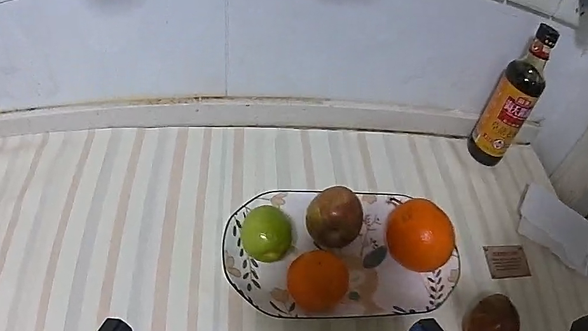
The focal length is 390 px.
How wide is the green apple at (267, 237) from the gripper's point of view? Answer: About 5.4 centimetres
